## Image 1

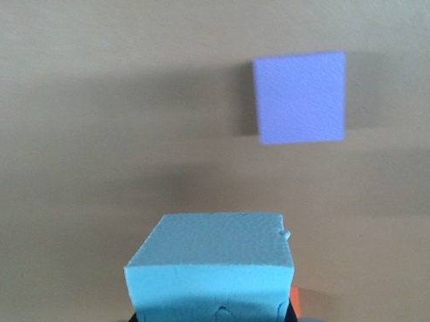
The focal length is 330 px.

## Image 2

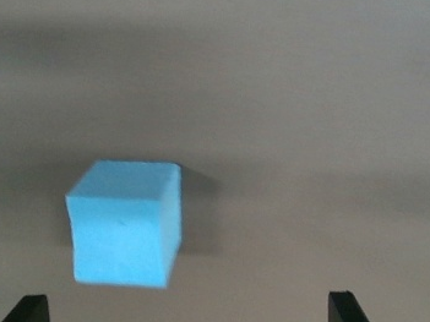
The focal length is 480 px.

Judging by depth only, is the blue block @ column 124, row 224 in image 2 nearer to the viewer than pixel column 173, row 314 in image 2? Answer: yes
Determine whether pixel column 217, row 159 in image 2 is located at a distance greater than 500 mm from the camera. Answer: no
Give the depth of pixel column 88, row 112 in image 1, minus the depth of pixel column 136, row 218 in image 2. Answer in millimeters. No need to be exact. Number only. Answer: 51
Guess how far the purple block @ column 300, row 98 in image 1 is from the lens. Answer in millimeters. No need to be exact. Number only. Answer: 219
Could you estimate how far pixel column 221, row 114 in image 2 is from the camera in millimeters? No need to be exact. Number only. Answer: 314
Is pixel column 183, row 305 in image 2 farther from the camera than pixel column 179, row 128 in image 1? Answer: yes
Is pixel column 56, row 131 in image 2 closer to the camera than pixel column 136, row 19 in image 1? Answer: no
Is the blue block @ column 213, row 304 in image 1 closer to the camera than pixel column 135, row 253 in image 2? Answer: yes
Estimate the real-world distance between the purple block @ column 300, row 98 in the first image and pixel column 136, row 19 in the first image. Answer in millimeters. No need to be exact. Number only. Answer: 154
